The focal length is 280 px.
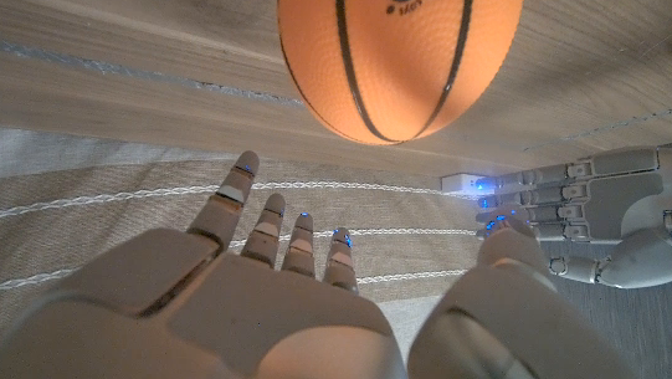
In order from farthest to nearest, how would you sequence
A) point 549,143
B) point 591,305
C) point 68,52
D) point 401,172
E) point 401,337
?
point 591,305, point 401,172, point 401,337, point 549,143, point 68,52

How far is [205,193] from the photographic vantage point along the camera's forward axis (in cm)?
53.2

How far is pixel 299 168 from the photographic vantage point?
62.4 cm

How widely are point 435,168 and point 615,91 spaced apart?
0.373 m

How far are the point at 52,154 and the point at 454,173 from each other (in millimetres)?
854

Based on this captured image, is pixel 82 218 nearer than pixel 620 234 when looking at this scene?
No

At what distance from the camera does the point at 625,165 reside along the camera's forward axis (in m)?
0.276

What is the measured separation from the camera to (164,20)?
22.1 cm

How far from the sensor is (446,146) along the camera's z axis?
1.758 feet

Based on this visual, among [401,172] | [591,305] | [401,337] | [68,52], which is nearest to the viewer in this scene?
[68,52]

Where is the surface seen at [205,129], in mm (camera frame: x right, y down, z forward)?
(-207, -86, 437)

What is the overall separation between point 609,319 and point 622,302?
0.110 m

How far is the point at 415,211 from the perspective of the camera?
0.742 metres

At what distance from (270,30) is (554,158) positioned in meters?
0.670

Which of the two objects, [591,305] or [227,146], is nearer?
[227,146]

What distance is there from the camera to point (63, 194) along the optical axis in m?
0.439

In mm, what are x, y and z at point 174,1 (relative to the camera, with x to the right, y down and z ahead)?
(-118, -126, 206)

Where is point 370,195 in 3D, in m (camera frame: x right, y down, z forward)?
(0.084, 0.016, 0.691)

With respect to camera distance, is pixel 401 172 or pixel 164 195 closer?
pixel 164 195

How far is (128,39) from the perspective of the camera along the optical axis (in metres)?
0.240

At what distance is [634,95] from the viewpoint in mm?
361

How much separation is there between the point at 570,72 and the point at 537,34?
0.095m

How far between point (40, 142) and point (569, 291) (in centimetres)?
215.0
